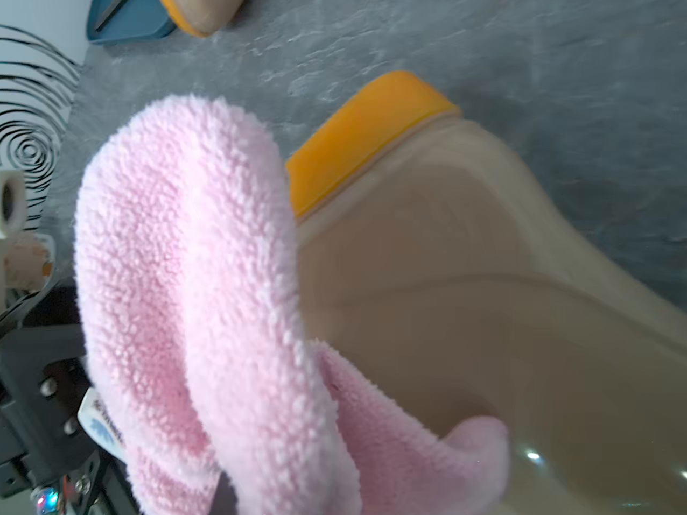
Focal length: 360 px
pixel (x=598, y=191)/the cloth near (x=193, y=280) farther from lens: Pixel (x=598, y=191).
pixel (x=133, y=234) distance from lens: 7.6 centimeters.
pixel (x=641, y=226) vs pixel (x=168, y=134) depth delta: 8.7 centimeters.
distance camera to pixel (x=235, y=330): 7.0 centimeters.
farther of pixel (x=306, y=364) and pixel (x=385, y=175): Pixel (x=385, y=175).
